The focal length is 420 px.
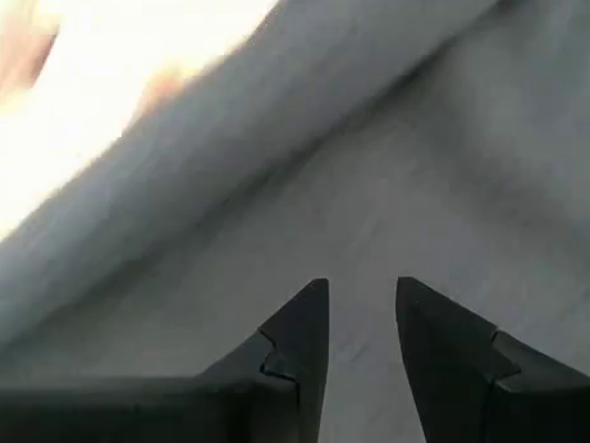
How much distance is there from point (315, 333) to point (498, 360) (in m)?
0.03

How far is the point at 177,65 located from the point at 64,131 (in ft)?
0.17

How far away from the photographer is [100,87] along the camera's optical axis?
0.557 feet

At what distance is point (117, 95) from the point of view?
6.61 inches

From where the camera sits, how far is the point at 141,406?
0.03 m

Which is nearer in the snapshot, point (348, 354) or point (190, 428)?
point (190, 428)

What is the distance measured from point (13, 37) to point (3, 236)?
0.08m

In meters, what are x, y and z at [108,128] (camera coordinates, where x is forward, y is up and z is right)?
(0.166, 0.036, -0.071)

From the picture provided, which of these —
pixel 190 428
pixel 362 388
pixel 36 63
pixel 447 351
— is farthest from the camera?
pixel 36 63

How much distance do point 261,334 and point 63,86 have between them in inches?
5.94

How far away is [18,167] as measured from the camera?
169 mm

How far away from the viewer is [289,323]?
0.248 ft

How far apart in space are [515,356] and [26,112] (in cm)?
19.0

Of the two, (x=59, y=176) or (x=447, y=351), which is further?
(x=59, y=176)

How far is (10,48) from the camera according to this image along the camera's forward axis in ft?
0.59

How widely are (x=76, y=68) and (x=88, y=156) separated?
3.9 centimetres

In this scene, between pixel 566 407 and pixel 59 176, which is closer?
pixel 566 407

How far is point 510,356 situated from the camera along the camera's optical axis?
62 millimetres

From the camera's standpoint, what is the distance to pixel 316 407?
0.256ft

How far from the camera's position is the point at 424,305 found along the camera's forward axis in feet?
0.27

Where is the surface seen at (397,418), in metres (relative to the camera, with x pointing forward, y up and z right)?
(0.127, -0.062, 0.032)

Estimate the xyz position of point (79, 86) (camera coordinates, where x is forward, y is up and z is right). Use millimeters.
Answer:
(171, 53, -85)

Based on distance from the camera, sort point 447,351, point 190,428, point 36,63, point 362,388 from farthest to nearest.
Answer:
point 36,63, point 362,388, point 447,351, point 190,428
